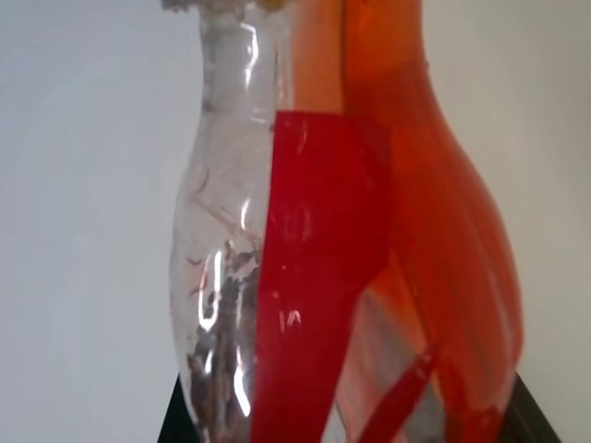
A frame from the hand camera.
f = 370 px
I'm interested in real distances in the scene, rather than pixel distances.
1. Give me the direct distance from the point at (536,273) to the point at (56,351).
It's about 43.0 cm.
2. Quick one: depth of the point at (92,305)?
Depth: 33.1 cm.
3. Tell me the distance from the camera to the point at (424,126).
It's roughly 21.8 cm from the lens.
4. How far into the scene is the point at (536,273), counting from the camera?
Its depth is about 30.8 cm.
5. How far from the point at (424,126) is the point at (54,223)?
It comes to 32.4 cm.
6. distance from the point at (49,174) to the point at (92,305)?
They're about 12.7 cm apart.
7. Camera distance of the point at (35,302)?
I'd say 32.9 cm.
